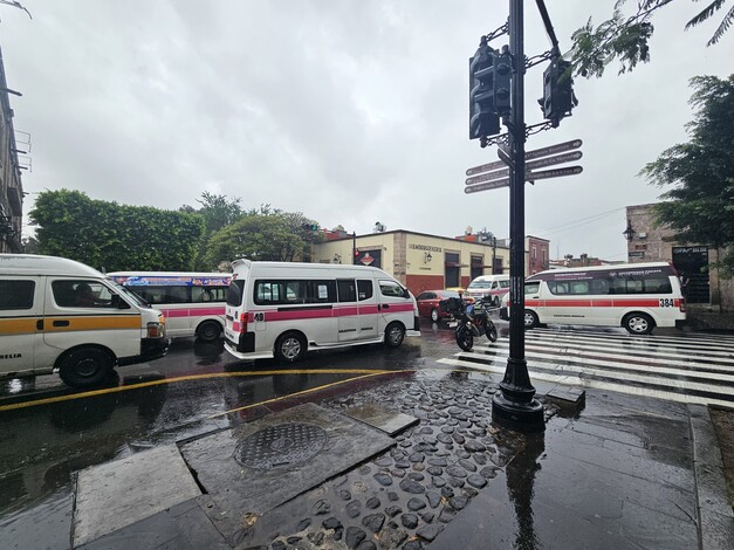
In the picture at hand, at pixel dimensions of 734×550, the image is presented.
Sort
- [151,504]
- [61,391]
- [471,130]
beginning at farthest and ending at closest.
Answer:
1. [61,391]
2. [471,130]
3. [151,504]

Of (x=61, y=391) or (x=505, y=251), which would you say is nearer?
(x=61, y=391)

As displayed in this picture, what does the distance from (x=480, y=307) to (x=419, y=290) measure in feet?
45.8

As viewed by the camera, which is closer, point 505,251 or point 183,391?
point 183,391

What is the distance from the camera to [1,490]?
2.66m

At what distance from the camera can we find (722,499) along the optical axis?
240 cm

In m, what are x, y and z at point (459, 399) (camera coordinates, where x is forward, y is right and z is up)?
(4.66, 1.44, -1.95)

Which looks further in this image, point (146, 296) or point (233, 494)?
point (146, 296)

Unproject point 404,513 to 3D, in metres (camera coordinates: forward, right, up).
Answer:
(2.30, 0.29, -1.83)

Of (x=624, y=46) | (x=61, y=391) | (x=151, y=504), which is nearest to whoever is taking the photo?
(x=151, y=504)

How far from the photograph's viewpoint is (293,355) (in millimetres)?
7043

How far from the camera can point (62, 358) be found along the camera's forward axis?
5.21 m

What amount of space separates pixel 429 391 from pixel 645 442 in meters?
2.68

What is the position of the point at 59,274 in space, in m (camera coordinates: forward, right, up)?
(5.31, -5.48, 0.01)

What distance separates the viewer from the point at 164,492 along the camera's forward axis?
255 cm

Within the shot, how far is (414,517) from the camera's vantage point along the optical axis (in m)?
2.25

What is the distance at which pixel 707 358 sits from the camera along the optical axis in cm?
718

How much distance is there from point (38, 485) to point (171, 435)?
3.65 ft

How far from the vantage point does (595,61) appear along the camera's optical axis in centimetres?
314

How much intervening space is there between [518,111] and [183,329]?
10.5 m

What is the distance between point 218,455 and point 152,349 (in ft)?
13.0

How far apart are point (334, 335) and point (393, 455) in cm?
466

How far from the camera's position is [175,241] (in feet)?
56.4
